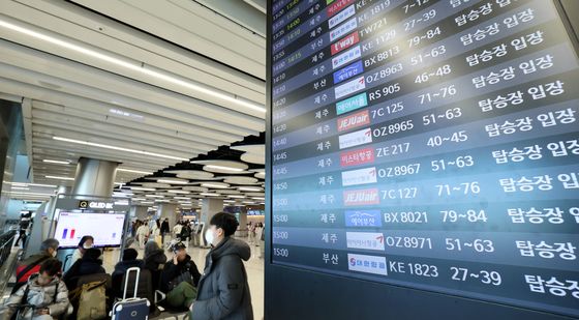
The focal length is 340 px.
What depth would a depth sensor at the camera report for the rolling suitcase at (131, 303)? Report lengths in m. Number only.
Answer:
2.98
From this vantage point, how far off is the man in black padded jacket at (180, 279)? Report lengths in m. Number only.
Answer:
4.50
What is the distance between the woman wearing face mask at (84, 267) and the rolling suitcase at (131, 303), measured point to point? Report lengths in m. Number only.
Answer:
1.44
